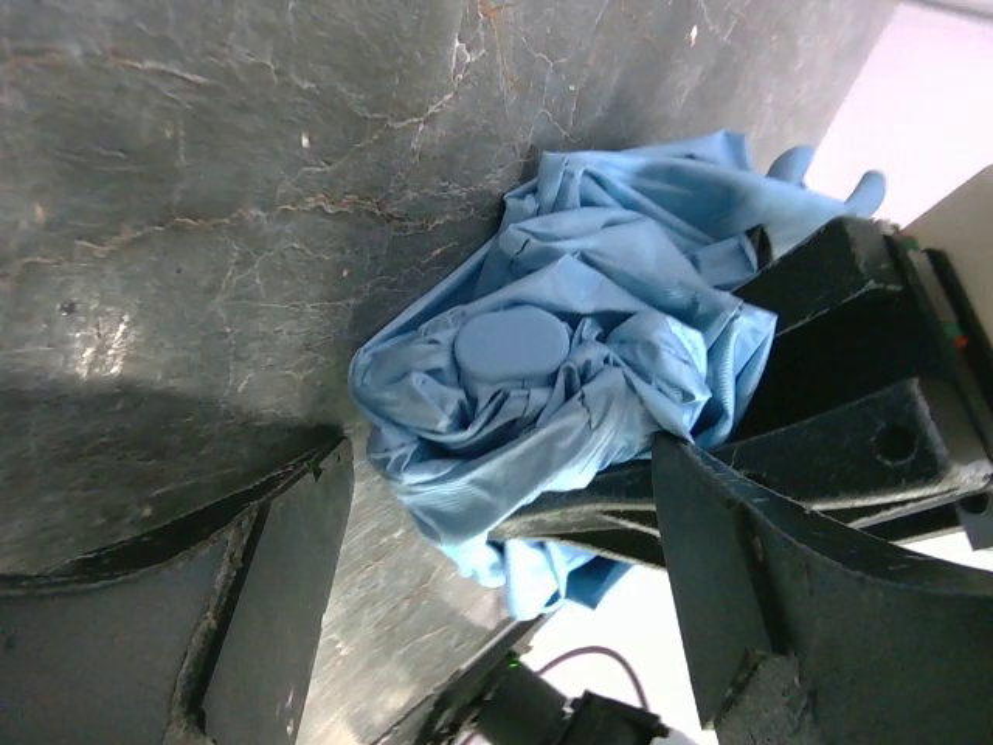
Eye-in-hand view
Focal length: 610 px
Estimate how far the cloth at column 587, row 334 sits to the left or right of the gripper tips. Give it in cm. 1.9 centimeters right, roughly.
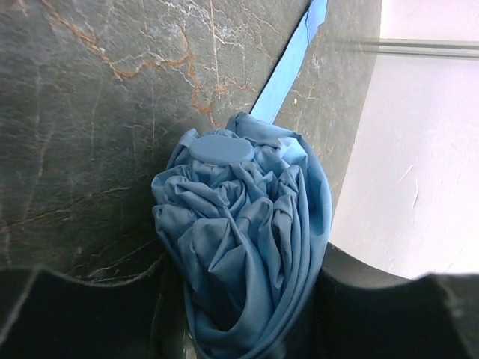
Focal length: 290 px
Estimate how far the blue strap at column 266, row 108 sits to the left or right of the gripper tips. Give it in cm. 1.8 centimeters right, roughly.
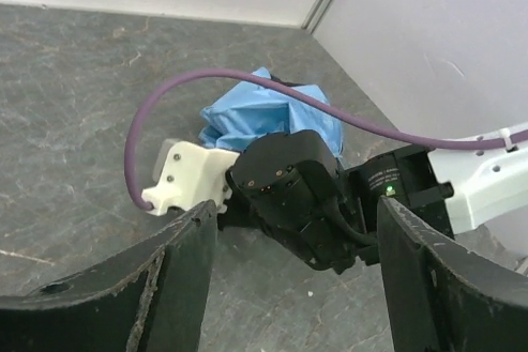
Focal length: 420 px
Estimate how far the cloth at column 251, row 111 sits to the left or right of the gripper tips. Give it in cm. 5.9 centimeters left, roughly.
